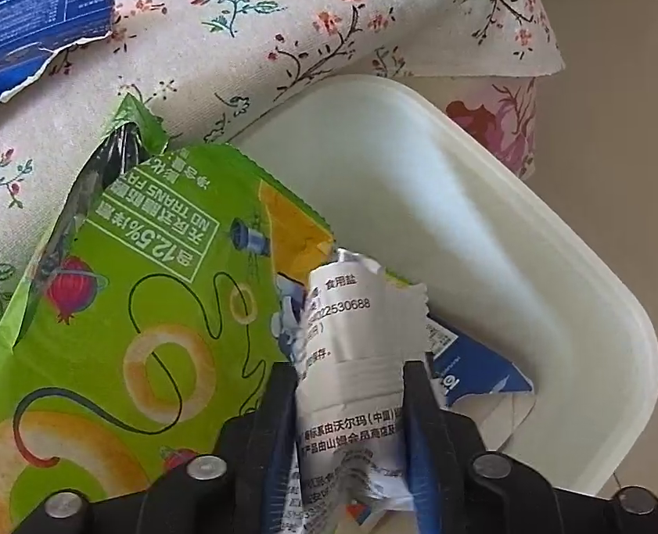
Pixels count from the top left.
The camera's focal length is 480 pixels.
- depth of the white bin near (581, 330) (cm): 21.8
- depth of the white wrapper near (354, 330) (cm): 9.6
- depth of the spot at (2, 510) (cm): 9.6
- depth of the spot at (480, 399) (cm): 29.1
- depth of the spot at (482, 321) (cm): 30.8
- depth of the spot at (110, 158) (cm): 13.6
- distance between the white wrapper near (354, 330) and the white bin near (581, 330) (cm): 17.3
